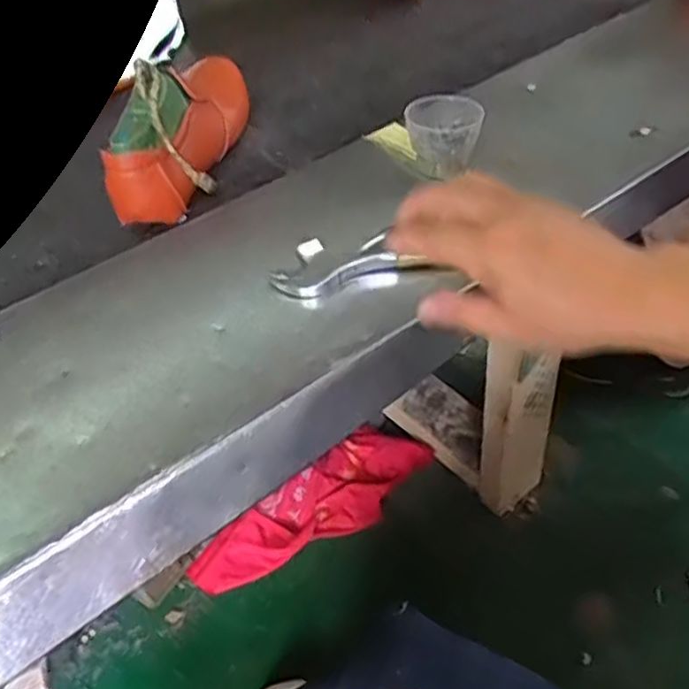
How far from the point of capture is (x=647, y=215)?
83.6 centimetres

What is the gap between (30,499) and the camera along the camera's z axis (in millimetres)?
409

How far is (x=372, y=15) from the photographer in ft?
3.109

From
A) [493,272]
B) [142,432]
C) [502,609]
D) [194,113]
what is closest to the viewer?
[493,272]

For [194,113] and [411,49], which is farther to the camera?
[411,49]

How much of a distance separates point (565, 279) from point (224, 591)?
0.893 m

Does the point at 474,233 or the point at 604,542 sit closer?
the point at 474,233

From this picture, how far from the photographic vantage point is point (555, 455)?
1200mm

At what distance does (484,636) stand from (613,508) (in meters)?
0.297

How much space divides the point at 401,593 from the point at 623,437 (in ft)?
1.488

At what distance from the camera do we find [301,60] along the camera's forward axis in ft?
2.863

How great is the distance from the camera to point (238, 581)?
3.625 feet

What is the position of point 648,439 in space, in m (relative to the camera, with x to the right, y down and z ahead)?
(0.508, 0.158, 1.185)

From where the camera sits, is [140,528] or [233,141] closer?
[140,528]

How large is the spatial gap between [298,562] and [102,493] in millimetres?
763

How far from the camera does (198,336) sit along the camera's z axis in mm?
496

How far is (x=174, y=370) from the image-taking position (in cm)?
47.6

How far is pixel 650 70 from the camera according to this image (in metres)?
0.819

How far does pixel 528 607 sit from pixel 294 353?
756 mm

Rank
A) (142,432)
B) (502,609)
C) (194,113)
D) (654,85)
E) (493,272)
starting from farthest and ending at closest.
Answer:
(502,609), (654,85), (194,113), (142,432), (493,272)

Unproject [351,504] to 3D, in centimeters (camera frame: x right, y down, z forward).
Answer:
(1.2, 26.1, 115.6)

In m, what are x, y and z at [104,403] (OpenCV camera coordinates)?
(-0.154, 0.038, 0.457)

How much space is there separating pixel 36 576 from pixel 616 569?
3.055 ft
